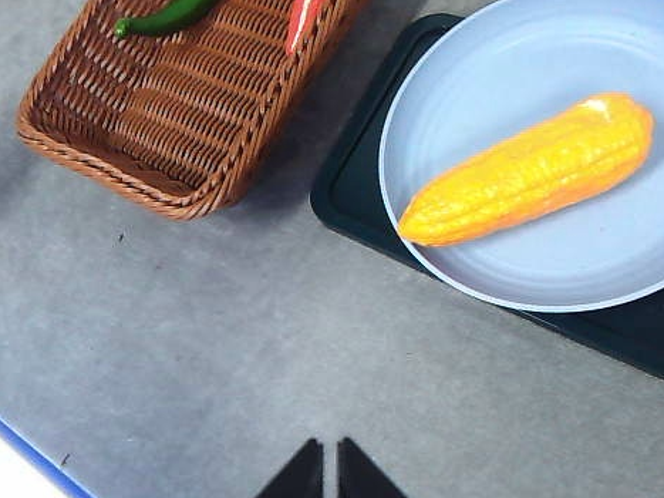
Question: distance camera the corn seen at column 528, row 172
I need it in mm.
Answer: about 326 millimetres

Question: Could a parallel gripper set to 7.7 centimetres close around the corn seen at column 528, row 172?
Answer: yes

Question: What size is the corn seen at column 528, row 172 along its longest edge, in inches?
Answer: about 5.3 inches

